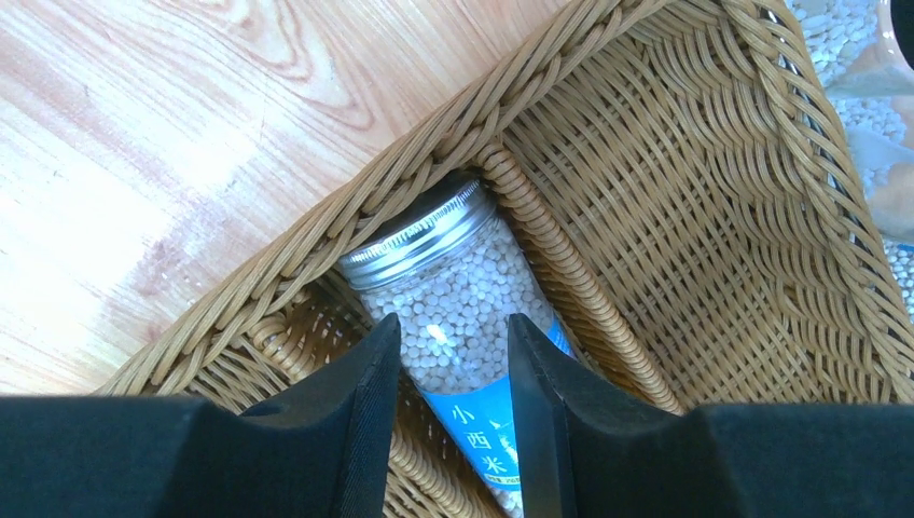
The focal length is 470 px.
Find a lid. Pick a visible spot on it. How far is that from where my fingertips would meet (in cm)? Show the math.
Where the fingertips would meet: at (463, 321), depth ≈ 14.9 cm
Lid: at (452, 209), depth ≈ 14.0 cm
Ahead = object depth - fingertip depth = 14.0 - 14.9 = -0.9 cm
Right of the fingertips ≈ -0.3 cm
Down from the fingertips ≈ -3.5 cm
Total distance = sqrt(ahead^2 + right^2 + down^2) = sqrt((-0.9)^2 + (-0.3)^2 + (-3.5)^2) = 3.6 cm
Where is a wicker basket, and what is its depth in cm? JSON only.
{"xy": [649, 132], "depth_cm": 20.5}
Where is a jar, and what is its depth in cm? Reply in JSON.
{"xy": [439, 272], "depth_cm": 14.5}
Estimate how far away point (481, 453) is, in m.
0.166
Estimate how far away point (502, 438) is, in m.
0.162
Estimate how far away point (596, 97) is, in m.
0.195
